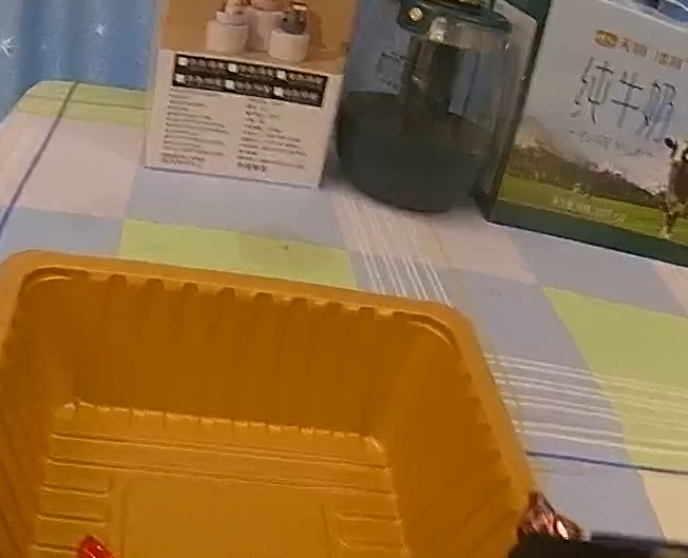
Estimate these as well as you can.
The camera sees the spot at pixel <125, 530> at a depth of 29.1 centimeters.
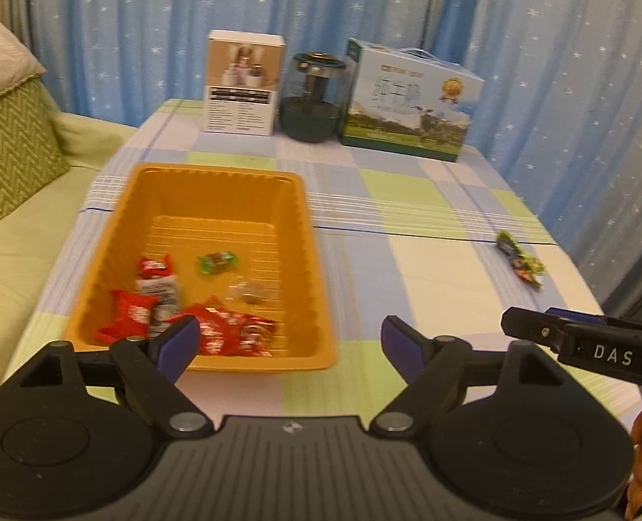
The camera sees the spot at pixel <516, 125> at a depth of 81.2 centimeters.
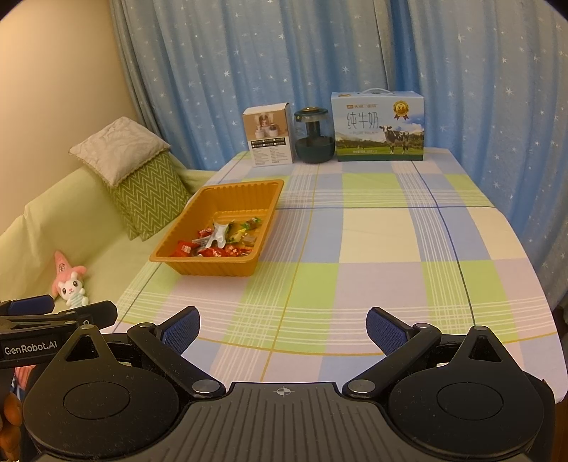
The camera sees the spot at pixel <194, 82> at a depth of 116.1 centimeters.
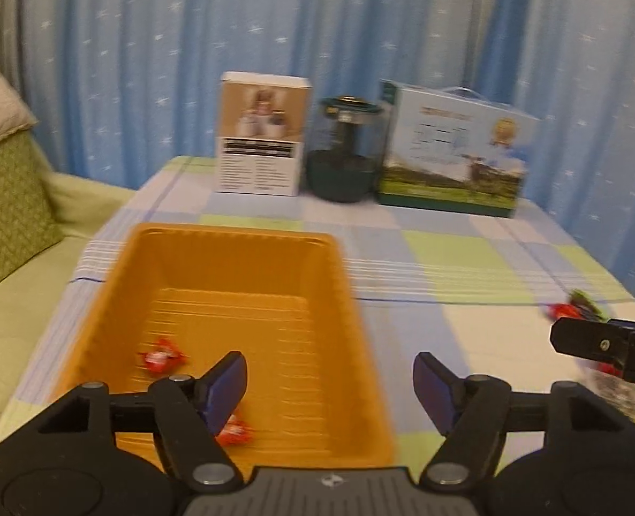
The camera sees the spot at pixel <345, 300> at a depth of 32.9 centimeters.
